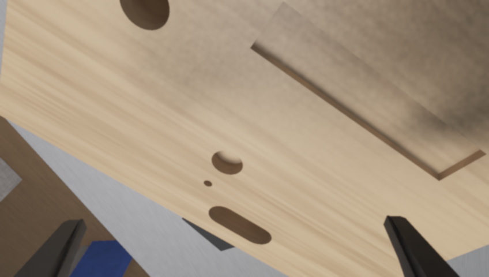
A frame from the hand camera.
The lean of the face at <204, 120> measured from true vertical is 90°.
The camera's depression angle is 48°.
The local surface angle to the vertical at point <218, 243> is 90°.
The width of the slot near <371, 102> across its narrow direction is 2 cm.
